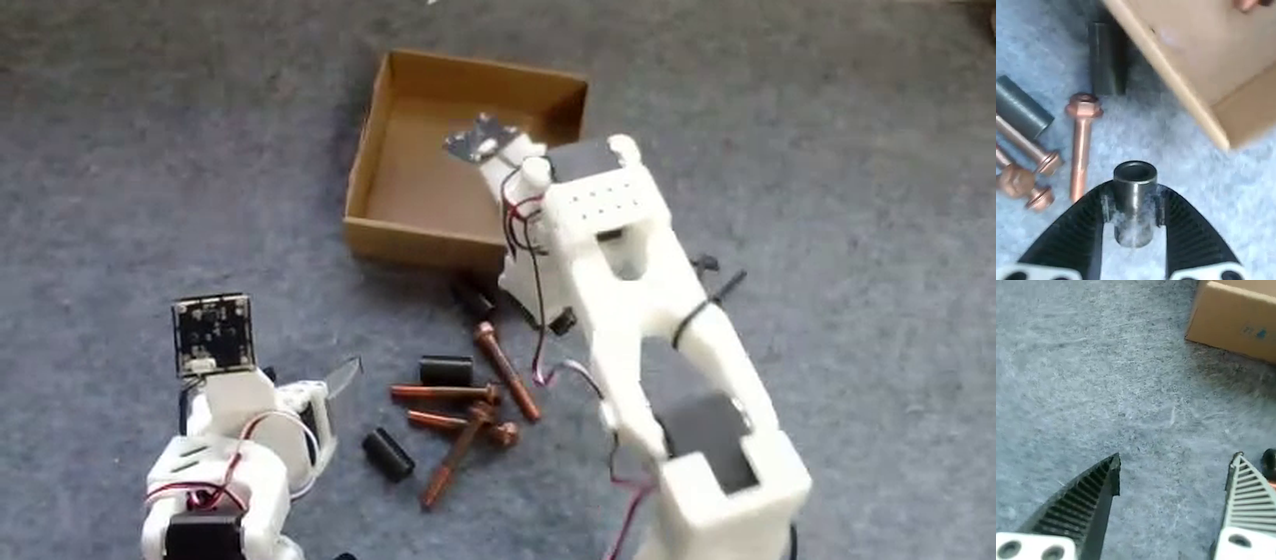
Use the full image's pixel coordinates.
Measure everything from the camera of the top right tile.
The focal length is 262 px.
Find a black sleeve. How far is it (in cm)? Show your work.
Pixel: (1135, 197)
Opposite edges: (1133, 160), (1133, 247)
Size in pixels = 247 − 160 = 87 px
True size ≈ 3.8 cm
Depth = focal length × true size / size in pixels = 262 × 3.8 / 87 = 11.4 cm
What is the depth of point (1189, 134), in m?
0.155
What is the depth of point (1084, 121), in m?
0.147
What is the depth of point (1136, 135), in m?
0.156
